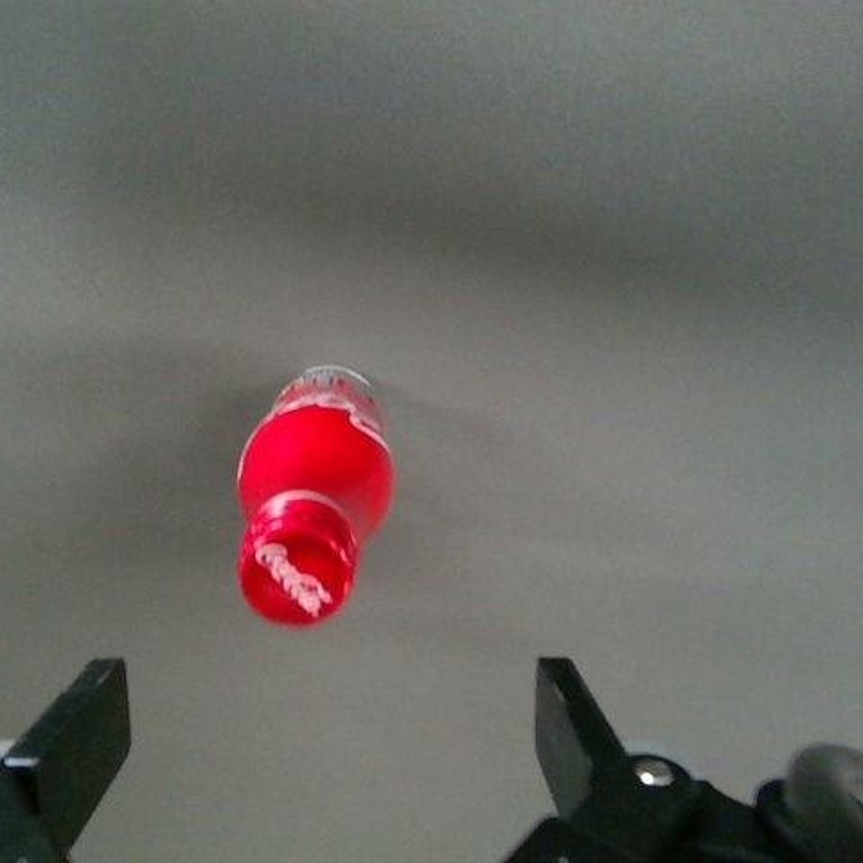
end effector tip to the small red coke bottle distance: 63 mm
